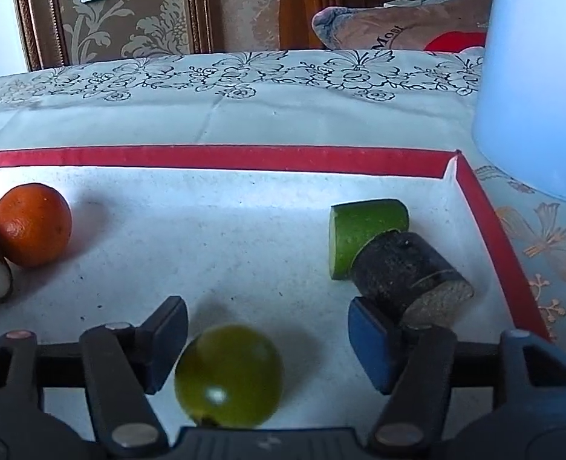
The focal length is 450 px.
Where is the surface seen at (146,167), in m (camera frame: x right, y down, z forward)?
(-0.073, -0.033, 0.230)

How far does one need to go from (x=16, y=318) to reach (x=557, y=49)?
12.45 inches

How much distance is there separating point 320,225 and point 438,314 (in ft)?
0.277

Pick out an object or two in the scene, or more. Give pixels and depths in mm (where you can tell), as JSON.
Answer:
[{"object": "round green fruit", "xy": [228, 375], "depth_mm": 114}, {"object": "cream lace-patterned tablecloth", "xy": [220, 97]}, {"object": "black-skinned chunk", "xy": [409, 269], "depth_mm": 151}, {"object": "round orange", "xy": [32, 225], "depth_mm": 188}]

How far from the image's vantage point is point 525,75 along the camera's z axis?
0.765 feet

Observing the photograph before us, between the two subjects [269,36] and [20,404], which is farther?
[269,36]

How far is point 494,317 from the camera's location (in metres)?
0.159

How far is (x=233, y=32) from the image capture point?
3.388 ft

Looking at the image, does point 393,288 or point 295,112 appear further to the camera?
point 295,112

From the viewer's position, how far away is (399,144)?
298 millimetres

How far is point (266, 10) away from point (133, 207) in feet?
3.257

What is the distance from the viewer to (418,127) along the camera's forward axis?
0.320 m

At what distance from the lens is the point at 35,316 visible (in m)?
0.178

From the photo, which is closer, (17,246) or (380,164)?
(17,246)

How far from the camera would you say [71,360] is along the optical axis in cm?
8.5

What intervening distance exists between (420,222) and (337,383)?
101mm

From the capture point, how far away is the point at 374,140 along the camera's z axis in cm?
30.3

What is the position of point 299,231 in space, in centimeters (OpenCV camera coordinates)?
(0.8, 0.1, 21.7)
